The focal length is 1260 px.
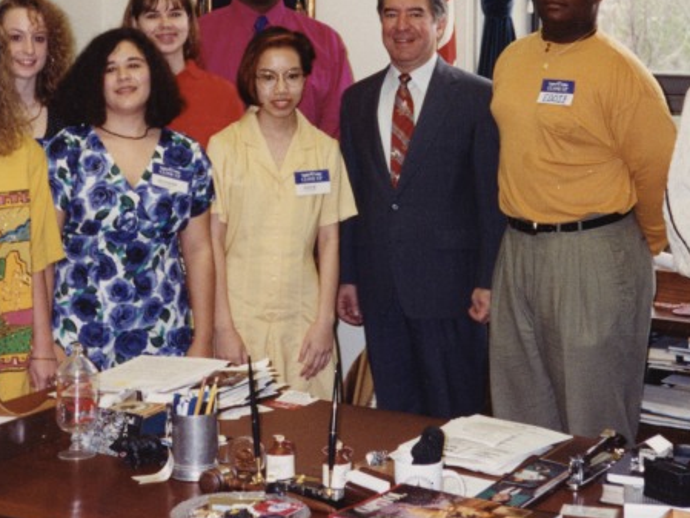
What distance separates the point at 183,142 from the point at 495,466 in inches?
56.2

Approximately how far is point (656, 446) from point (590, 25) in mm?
1510

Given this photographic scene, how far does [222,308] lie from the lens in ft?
11.9

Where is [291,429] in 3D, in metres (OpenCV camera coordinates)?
(-0.12, 0.38, 2.80)

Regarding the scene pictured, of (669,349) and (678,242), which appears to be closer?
(678,242)

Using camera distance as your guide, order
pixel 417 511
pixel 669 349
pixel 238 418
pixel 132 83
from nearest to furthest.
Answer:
pixel 417 511
pixel 238 418
pixel 132 83
pixel 669 349

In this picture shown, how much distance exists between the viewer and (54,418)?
2732 millimetres

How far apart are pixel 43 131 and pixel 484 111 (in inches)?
51.8

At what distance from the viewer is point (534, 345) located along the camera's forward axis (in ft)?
12.3

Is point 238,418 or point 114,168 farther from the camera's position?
point 114,168

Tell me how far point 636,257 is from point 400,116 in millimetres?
825

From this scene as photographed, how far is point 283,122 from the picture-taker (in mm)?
3674

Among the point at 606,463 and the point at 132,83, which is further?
the point at 132,83

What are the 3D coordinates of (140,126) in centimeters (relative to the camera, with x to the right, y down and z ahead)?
(-56, -36, 346)

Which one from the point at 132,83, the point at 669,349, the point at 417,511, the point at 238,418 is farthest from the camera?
the point at 669,349

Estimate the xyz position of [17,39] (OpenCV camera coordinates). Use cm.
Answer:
(-98, -66, 376)

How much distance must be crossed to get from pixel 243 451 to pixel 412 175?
1.45 meters

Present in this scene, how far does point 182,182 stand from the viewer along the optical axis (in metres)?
3.44

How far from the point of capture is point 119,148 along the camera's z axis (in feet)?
11.2

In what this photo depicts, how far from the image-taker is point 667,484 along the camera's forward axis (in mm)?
2367

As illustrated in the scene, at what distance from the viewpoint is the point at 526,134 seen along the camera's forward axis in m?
3.63

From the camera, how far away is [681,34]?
14.7 feet

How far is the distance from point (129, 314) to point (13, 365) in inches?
13.2
